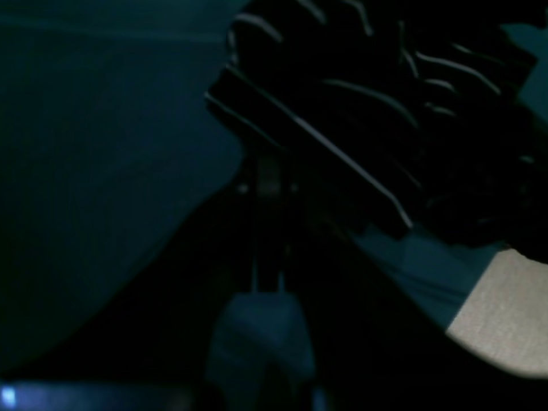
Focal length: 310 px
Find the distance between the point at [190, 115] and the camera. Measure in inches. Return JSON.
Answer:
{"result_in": 8.5}
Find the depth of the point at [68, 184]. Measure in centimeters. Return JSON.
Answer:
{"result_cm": 18.7}
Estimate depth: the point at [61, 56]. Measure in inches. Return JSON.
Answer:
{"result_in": 8.2}
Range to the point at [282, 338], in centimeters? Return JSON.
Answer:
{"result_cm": 19.0}
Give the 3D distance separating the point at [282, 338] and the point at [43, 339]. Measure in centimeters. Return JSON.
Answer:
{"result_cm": 13.4}
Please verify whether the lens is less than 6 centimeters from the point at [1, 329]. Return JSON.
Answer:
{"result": false}
